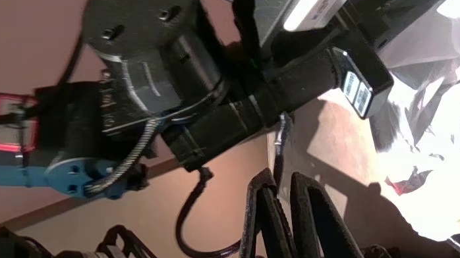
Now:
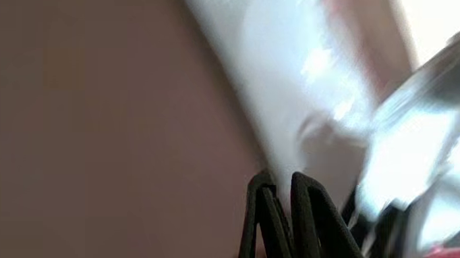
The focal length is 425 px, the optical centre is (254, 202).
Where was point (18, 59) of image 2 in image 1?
out of view
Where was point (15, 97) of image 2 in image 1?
out of view
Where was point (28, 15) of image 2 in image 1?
out of view
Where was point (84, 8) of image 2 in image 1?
out of view
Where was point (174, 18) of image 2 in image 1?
out of view
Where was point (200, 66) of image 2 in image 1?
out of view
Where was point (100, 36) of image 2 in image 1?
out of view
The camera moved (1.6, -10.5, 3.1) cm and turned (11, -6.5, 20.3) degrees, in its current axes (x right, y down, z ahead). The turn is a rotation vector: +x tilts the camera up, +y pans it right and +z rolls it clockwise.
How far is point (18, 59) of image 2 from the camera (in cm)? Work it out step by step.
Same point in image 1: out of view, so can't triangulate
Depth ~ 56.8 cm
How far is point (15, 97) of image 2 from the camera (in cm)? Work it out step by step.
Same point in image 1: out of view, so can't triangulate
Depth ~ 56.8 cm
